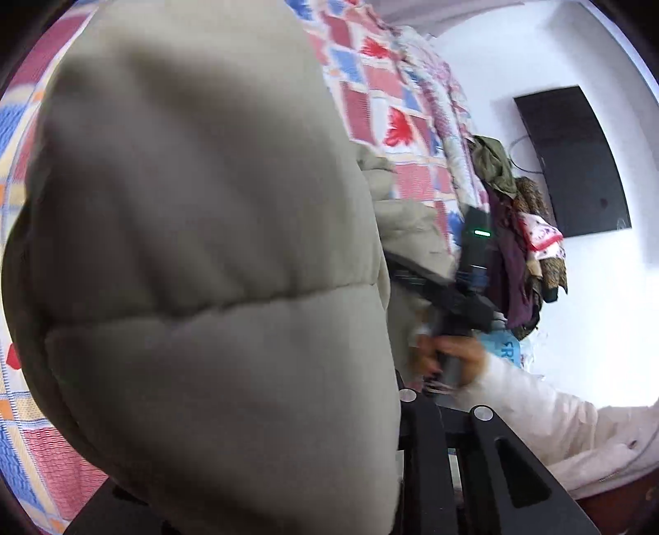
Range to point (401, 104)? Use cm. Just the number.

58.4

Range to point (405, 129)? Use cm. Just the number.

57.5

Range to point (406, 143)? Use cm. Just the number.

57.4

Range to point (514, 214)? Use cm. Just the number.

74.0

Range to point (429, 113)? Use cm. Just the number.

75.3

